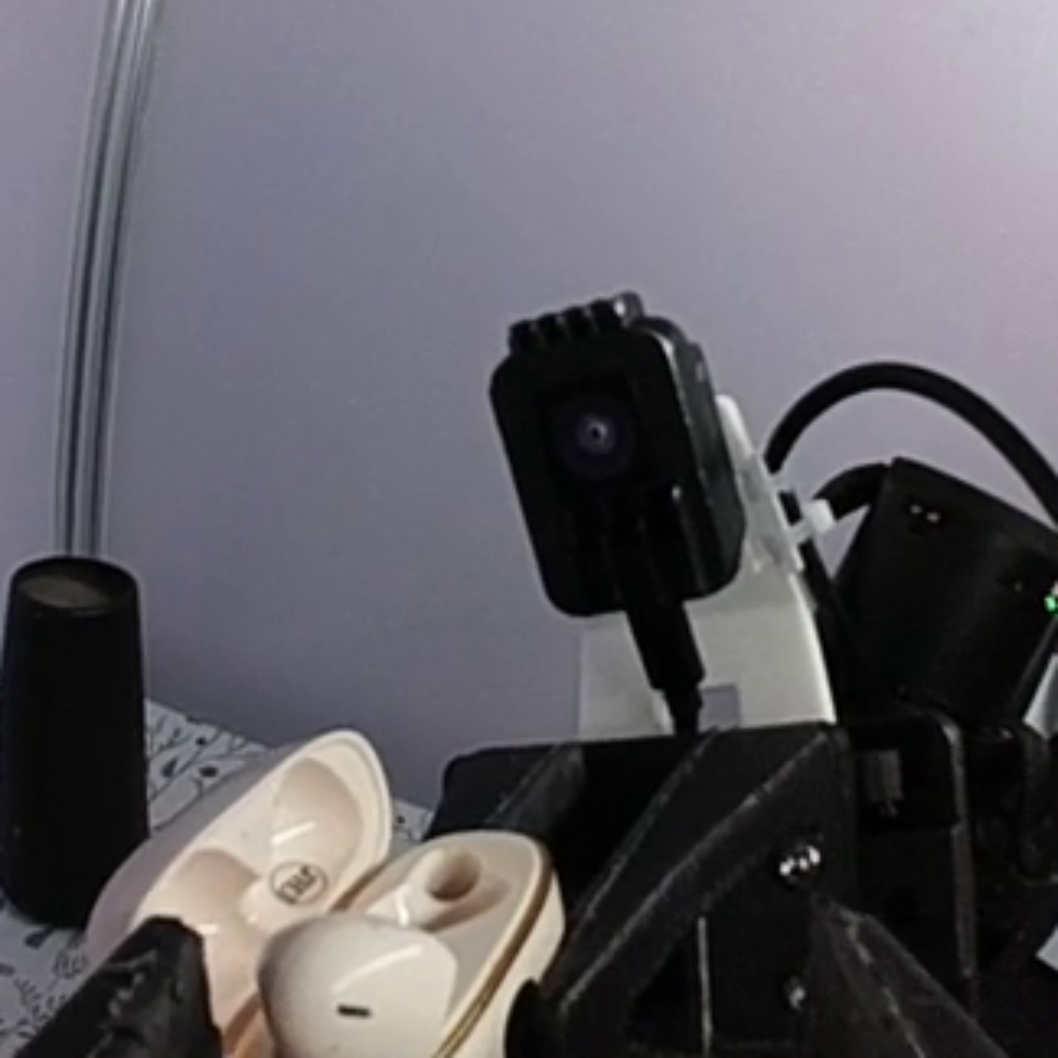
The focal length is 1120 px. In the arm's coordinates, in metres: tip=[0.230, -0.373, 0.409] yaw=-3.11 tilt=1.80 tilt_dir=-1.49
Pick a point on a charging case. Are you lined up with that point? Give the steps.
Charging case: at (292, 831)
Spot straight below the gripper: (487, 1045)
Gap right in the picture ≈ -0.024 m
Gap up in the picture ≈ 0.025 m
Picture right, in the arm's axes = (cos(yaw), sin(yaw)) = (cos(-3.11), sin(-3.11)) = (-1.000, -0.032)
Picture up, in the arm's axes = (-sin(yaw), cos(yaw)) = (0.032, -1.000)
Move = gap right · picture right + gap up · picture up = -0.024 · (-1.000, -0.032) + 0.025 · (0.032, -1.000) = (0.025, -0.024) m
Target = tip + move = (0.230, -0.373) + (0.025, -0.024) = (0.255, -0.397) m
Length of the move = √(0.025² + (-0.024)²) = 0.035 m
Lined up (within 0.02 m)? 0.035 ≥ 0.02, so no
